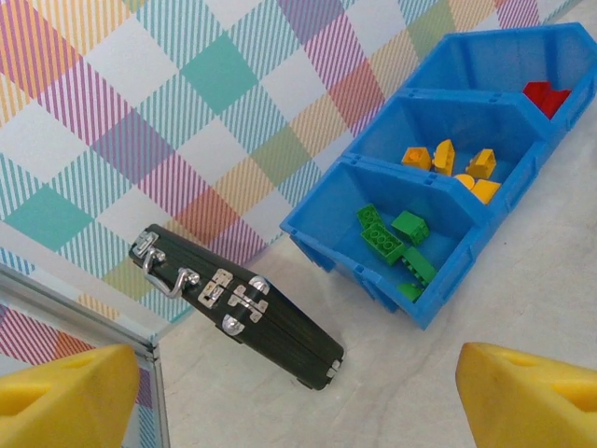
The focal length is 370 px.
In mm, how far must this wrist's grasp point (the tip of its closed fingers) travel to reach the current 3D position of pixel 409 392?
398

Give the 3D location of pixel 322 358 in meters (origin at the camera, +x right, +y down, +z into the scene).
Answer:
(0.035, 0.163, 0.447)

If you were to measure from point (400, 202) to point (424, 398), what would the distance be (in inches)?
10.41

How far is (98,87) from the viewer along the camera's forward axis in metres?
0.51

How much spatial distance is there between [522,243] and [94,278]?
2.228ft

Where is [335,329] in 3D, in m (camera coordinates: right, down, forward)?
(0.061, 0.151, 0.534)

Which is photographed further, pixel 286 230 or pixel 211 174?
pixel 211 174

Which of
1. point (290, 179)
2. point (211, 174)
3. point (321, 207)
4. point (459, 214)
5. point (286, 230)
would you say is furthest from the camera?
point (290, 179)

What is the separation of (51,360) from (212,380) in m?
0.25

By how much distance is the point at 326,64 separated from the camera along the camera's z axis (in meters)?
0.61

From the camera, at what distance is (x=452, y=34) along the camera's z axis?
0.64 metres

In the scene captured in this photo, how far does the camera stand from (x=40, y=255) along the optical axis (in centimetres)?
59.4

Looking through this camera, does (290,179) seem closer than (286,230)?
No

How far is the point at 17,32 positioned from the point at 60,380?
546 millimetres

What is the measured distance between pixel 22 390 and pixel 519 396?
95mm

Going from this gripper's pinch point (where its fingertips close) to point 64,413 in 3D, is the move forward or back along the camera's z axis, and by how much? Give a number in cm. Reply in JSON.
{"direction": "back", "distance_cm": 2.7}

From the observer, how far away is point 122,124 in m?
0.54

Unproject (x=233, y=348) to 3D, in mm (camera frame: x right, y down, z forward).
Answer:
(-100, 207, 614)

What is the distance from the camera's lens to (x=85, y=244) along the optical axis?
613 mm

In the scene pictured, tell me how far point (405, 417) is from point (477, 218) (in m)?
0.25

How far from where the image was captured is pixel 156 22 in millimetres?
493

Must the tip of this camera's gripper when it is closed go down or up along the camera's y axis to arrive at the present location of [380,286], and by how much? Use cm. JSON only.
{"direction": "down", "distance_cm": 3.4}

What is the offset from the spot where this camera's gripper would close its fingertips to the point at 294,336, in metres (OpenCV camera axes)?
(0.000, 0.087, 0.310)

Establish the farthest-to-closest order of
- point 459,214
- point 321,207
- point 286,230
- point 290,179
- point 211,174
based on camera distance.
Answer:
point 290,179
point 211,174
point 321,207
point 286,230
point 459,214

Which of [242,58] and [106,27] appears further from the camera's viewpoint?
[242,58]

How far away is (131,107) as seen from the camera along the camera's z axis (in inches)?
21.09

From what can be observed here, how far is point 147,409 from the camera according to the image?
2.212 ft
